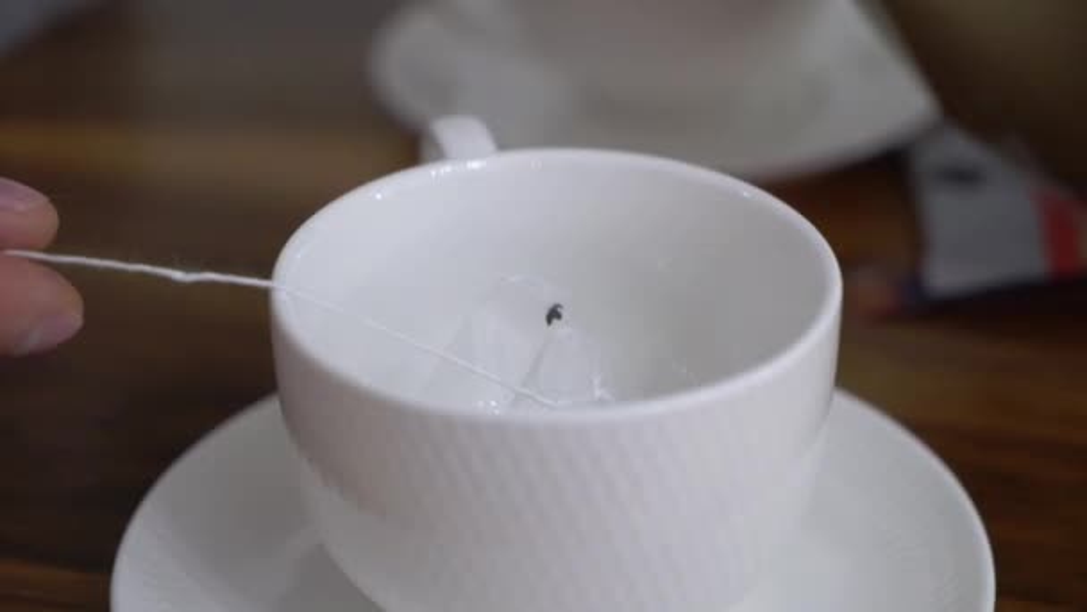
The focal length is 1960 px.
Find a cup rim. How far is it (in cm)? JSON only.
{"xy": [571, 416], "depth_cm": 27.7}
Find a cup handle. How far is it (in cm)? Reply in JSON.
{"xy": [456, 138], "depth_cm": 34.5}
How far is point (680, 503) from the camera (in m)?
0.287
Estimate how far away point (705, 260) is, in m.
0.343
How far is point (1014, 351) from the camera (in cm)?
40.5
